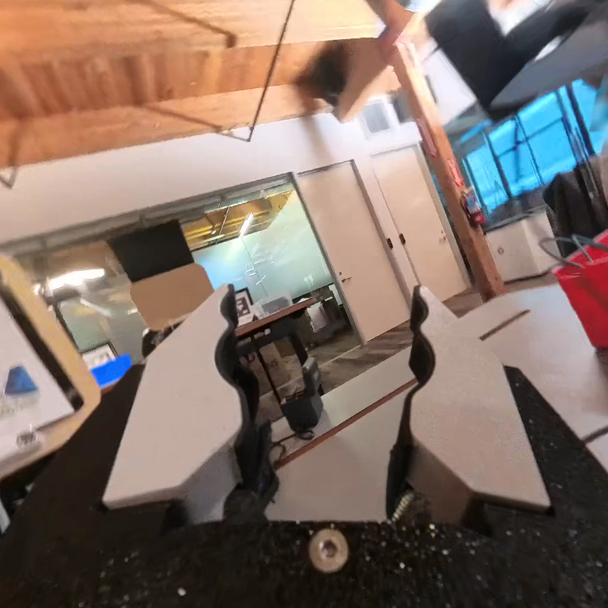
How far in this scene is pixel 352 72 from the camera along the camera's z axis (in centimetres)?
413.3

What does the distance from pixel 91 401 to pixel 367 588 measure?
0.38m

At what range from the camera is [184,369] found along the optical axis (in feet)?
0.29

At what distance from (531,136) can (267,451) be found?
5814 mm

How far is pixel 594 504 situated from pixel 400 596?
0.04 meters

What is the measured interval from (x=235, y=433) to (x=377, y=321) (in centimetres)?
461.3

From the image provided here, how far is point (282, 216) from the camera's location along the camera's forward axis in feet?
14.20

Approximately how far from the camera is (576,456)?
0.204ft

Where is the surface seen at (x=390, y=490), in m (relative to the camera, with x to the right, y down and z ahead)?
(0.076, 0.163, 0.278)

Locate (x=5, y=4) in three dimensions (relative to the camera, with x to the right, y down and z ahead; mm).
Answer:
(-1879, -1885, 2341)

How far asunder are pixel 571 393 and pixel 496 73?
0.949 feet

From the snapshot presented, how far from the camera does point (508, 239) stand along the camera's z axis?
413.9cm

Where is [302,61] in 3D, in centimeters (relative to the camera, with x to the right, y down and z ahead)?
(0.9, -283.4, 406.5)

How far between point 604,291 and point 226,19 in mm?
3514

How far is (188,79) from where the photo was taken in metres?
3.66

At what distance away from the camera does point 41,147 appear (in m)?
3.40

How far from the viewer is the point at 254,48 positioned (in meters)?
3.60

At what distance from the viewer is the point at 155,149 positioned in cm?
381.9
